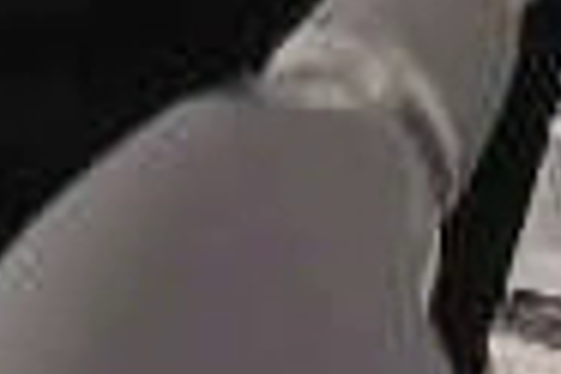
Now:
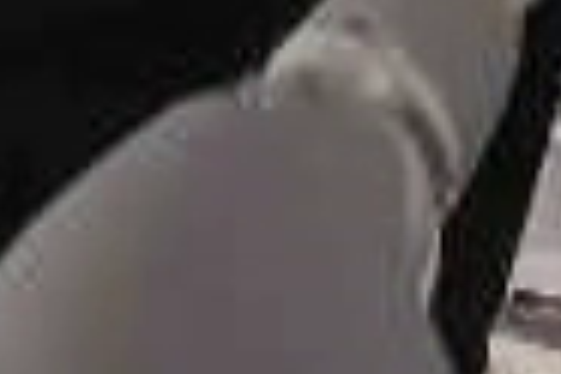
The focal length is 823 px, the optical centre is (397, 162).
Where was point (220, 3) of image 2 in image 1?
[218, 1]
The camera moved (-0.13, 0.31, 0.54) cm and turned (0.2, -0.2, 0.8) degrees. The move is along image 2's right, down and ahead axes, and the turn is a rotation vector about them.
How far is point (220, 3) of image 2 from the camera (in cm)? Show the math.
Same point in image 1: (218, 1)
Lens distortion: too large to triangulate
Estimated depth ≈ 80.6 cm
